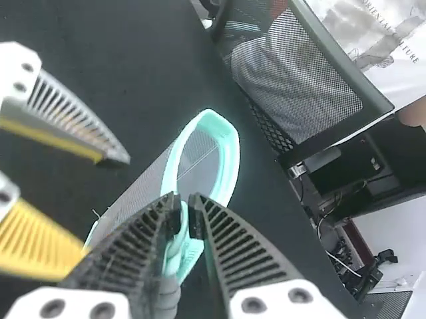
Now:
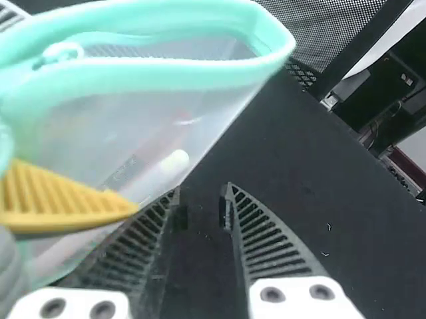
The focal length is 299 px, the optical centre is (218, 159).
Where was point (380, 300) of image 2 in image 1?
out of view
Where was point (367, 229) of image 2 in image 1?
hidden
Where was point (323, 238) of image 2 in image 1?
hidden
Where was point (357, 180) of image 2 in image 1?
[298, 240]
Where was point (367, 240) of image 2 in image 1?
hidden
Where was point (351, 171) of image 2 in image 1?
[295, 231]
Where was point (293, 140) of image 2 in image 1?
[255, 194]
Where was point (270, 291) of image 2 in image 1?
on the gripper
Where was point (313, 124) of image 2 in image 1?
[276, 184]
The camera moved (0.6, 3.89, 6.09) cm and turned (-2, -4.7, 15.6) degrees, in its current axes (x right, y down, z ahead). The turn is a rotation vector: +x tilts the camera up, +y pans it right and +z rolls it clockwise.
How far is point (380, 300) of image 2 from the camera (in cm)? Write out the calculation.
Match in image 1: out of view, so can't triangulate
Depth ≈ 31.0 cm
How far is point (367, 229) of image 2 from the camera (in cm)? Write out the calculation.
Match in image 1: hidden, so can't triangulate
Depth ≈ 34.9 cm
